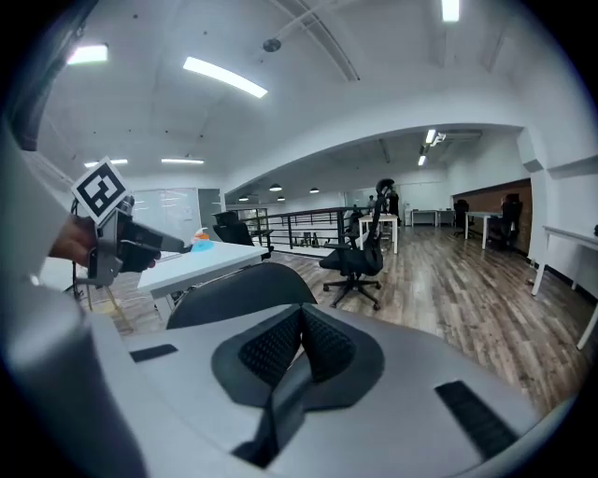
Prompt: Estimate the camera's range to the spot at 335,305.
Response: 124.7 centimetres

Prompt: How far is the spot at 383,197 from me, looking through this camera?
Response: 105.6 centimetres

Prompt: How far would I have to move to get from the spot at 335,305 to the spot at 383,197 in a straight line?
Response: 107.3 centimetres

